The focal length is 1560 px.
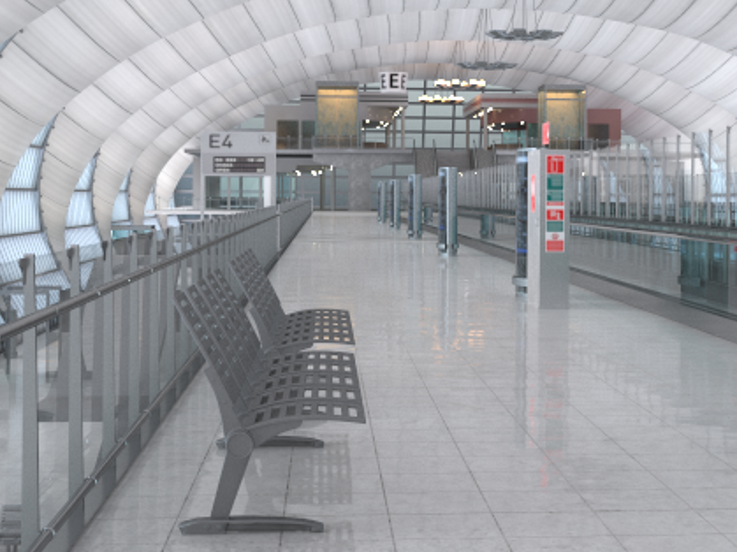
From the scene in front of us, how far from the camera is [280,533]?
603cm

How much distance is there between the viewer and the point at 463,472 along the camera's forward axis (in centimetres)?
728

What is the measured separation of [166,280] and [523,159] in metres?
9.82

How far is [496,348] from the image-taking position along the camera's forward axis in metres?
13.1

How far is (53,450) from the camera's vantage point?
20.0 feet

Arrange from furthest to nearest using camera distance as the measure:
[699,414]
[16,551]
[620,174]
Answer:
[620,174] → [699,414] → [16,551]

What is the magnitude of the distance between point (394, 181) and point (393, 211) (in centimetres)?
113

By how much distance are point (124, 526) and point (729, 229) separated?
13.8 metres

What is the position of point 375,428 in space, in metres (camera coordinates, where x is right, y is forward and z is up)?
(0.04, 8.66, -0.83)

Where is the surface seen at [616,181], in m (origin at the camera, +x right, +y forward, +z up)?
(4.44, 27.66, 1.68)

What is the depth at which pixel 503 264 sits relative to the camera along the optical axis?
2901cm

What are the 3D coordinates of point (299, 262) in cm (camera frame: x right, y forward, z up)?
(-127, 2953, 26)

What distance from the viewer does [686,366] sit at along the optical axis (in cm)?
1169

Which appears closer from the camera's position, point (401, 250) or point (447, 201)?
point (447, 201)

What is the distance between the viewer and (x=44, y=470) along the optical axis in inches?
232

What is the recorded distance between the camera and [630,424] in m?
8.74

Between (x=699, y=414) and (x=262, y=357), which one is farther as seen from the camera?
(x=699, y=414)

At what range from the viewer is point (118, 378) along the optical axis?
795 centimetres

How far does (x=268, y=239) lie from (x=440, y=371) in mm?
16550

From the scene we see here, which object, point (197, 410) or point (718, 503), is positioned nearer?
point (718, 503)

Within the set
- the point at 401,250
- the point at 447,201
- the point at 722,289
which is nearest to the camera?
the point at 722,289

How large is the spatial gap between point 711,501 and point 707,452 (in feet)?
4.19

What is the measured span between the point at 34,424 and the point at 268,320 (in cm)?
392
